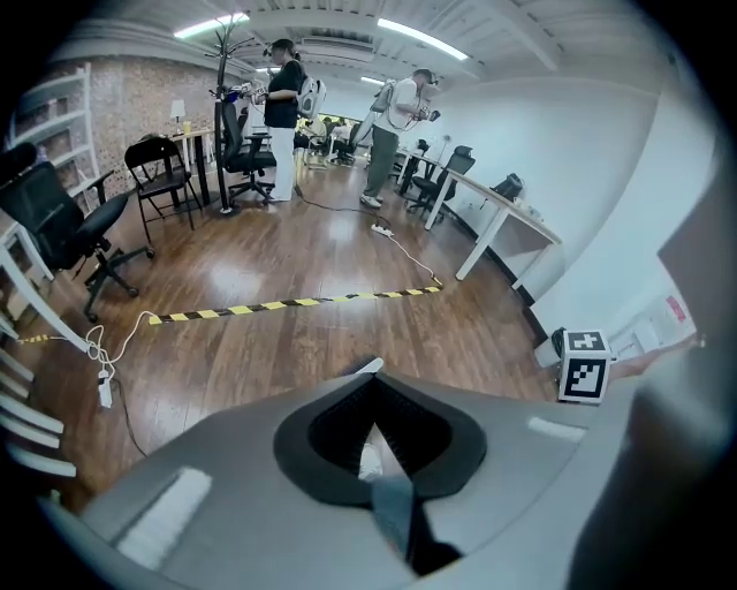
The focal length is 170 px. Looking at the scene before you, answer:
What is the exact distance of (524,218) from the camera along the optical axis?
0.998 meters

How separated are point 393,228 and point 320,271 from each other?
1067 millimetres

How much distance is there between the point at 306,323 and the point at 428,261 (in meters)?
1.199

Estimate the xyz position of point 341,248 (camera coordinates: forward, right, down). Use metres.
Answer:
(1.321, -0.209, -0.338)

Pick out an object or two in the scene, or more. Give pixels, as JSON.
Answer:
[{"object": "thin grey handle", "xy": [394, 507]}]

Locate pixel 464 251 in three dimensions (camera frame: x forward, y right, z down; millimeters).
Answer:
(1941, 1179, -488)

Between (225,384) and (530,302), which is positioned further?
(530,302)

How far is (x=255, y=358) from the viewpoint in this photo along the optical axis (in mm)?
642

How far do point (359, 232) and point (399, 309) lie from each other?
2.916 ft

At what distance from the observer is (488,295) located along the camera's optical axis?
1.425 metres

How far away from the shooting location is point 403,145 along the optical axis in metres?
3.511

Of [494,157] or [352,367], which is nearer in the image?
[352,367]

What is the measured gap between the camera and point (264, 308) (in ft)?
2.674

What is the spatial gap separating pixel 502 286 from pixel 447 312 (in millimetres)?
1092

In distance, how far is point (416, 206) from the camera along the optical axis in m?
2.382

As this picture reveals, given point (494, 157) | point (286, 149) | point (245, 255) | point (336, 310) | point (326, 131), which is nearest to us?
point (336, 310)

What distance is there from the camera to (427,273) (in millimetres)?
1389

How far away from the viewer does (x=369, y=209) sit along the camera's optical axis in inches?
80.22
